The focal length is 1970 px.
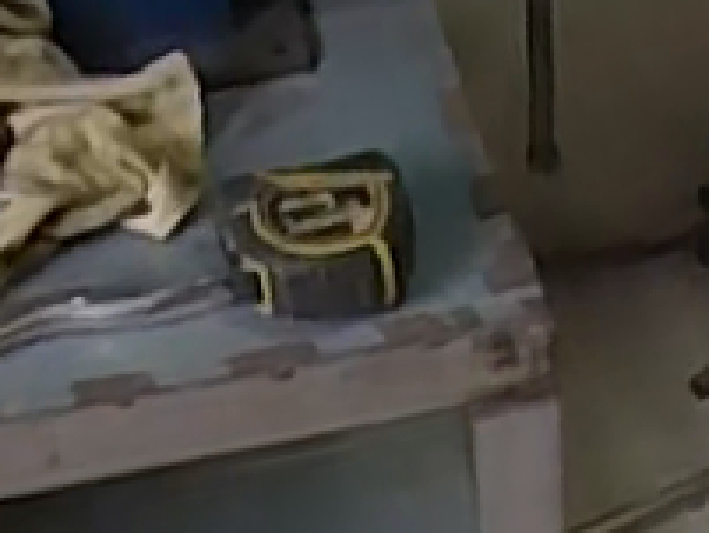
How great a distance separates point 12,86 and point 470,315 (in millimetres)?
238

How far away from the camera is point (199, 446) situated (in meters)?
0.84

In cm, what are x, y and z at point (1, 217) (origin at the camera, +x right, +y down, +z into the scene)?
(-15.5, -2.2, 87.2)

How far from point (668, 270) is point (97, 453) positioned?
0.83m

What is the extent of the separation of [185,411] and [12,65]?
0.633 feet

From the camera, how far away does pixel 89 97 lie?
0.92 metres

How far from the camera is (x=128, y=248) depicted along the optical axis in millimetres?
875

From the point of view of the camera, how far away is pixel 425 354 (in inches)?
32.78

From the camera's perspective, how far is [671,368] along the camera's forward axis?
1532 millimetres

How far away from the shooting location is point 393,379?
0.84 metres

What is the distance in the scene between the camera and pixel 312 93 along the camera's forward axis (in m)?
0.95

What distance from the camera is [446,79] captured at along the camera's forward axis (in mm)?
952

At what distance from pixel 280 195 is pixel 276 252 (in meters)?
0.04

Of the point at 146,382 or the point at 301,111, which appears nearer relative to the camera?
the point at 146,382

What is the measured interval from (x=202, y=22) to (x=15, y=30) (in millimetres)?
107

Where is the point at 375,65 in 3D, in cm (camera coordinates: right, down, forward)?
(1.0, -9.8, 95.8)

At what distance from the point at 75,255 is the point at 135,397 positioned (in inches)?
3.39

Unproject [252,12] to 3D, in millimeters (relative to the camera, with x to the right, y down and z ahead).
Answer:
(-52, -130, 1009)

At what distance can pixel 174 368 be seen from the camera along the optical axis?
82.1 centimetres
